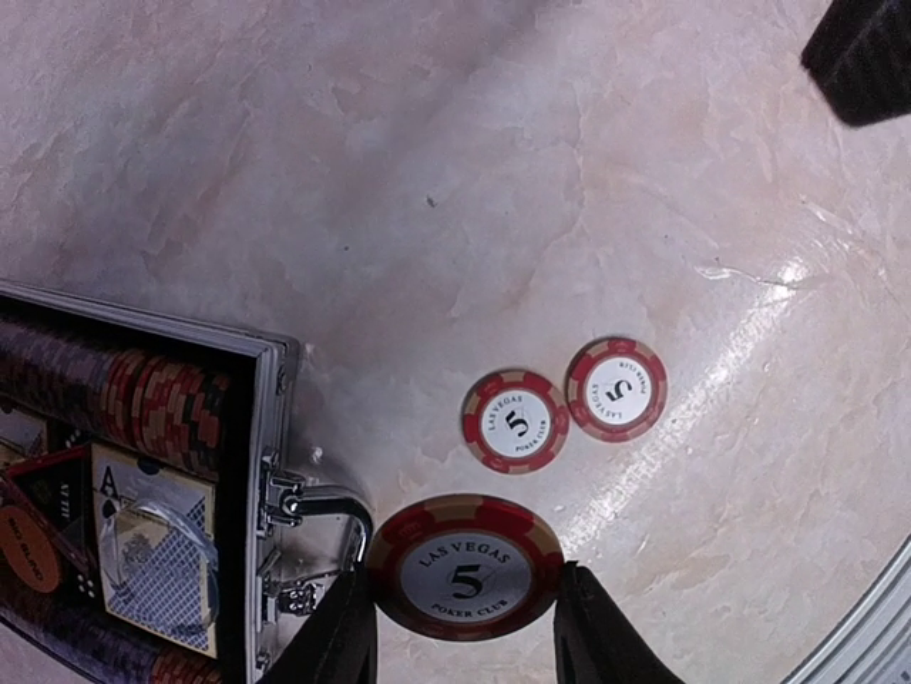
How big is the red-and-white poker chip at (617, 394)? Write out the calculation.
Real span ≈ 4.0 cm
Opposite edges: (617, 338), (617, 441)
Span in pixels = 441 − 338 = 103 px
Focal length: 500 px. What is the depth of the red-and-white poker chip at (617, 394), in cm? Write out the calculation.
Distance = focal length × real span ÷ span in pixels = 500 × 4.0 ÷ 103 = 19.4 cm
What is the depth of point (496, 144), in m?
0.18
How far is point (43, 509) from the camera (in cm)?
17.2
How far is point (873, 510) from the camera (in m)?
0.18
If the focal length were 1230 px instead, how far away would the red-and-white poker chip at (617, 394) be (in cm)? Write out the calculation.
Distance = focal length × real span ÷ span in pixels = 1230 × 4.0 ÷ 103 = 47.8 cm
